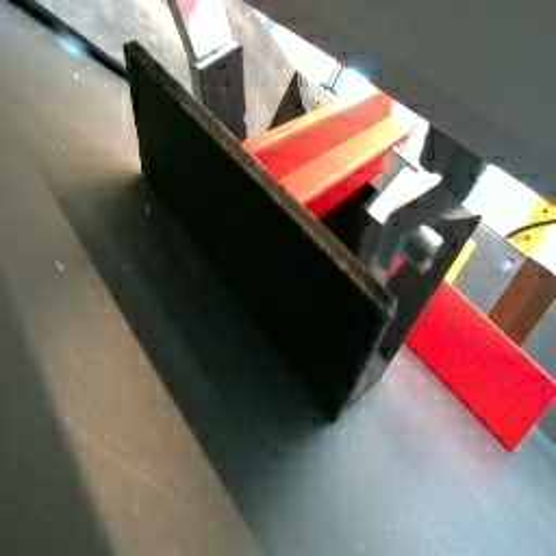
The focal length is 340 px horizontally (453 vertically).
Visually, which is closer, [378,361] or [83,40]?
[378,361]

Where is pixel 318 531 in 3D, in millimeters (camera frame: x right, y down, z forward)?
(10, 40, 71)

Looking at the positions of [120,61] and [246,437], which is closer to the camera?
[246,437]

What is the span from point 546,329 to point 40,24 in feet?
2.082

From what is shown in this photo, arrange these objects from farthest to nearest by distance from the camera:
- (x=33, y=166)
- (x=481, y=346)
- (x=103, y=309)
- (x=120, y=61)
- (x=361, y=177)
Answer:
(x=120, y=61) → (x=481, y=346) → (x=361, y=177) → (x=33, y=166) → (x=103, y=309)

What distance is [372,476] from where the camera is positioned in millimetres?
100

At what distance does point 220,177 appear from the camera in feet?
0.351

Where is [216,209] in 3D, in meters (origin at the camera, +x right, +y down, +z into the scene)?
(-0.019, -0.018, 0.116)

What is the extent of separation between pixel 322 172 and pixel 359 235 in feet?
0.164

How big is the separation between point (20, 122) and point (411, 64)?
0.404 feet

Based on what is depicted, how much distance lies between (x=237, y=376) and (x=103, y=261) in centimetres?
4.2

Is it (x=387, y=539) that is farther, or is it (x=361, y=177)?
(x=361, y=177)

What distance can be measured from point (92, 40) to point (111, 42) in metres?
0.019

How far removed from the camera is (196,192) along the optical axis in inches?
4.79

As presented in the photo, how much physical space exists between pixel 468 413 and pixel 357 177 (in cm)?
17.9

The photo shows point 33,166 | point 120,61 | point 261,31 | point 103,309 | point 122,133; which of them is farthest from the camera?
point 261,31

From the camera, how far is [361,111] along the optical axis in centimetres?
15.7

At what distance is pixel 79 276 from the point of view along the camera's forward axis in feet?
0.258

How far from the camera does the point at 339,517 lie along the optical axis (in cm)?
7.8

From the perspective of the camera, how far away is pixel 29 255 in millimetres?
73

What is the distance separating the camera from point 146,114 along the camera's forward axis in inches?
5.13

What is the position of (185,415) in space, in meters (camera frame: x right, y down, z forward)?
(-0.018, 0.021, 0.070)

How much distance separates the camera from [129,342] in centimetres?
7.4
